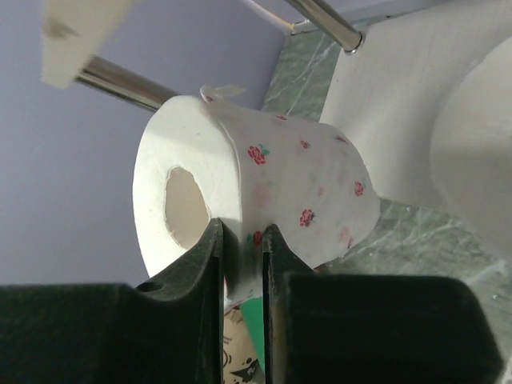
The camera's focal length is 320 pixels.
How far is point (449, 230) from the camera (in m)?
0.319
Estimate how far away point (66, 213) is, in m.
0.526
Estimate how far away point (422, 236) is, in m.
0.338
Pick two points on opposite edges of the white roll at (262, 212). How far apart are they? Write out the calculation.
Real span: about 14.2 cm
Edge pixels: (135, 171), (356, 242)
Span in pixels = sqrt((356 - 135)^2 + (242 - 171)^2) = 232 px
